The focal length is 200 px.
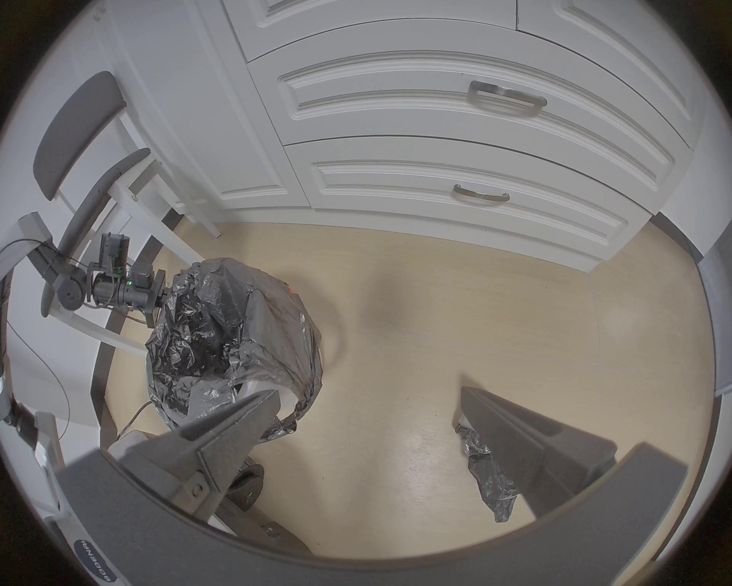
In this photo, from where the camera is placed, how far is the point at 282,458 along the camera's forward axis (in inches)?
12.41

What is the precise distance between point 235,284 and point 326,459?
1.170 feet

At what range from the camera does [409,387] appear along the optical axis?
0.353m

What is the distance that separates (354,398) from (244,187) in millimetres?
617

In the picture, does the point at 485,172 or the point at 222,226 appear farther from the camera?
the point at 222,226

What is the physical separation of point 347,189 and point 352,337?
331 millimetres

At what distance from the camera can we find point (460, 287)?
425 mm

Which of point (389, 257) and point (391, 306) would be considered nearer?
point (391, 306)

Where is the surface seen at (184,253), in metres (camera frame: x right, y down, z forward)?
(-0.389, -0.085, 0.327)

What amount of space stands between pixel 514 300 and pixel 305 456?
1.831 feet

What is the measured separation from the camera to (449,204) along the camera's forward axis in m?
0.372

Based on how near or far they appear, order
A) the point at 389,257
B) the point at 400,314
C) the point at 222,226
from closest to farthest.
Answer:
1. the point at 400,314
2. the point at 389,257
3. the point at 222,226

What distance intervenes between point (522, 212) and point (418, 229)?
0.812 feet

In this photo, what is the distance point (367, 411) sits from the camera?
1.131ft

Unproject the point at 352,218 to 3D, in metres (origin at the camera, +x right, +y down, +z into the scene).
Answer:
(-0.036, -0.200, 0.515)

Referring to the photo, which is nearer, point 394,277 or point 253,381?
point 253,381

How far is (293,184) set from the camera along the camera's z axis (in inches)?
17.17

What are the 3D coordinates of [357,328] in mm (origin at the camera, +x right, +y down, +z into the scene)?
(-17, 76, 423)

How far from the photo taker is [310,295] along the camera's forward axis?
0.479m

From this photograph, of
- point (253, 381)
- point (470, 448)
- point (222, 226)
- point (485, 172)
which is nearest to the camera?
point (253, 381)

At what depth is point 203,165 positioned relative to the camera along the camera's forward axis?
0.409m

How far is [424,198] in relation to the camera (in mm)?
383

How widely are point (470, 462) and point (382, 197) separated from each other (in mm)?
532
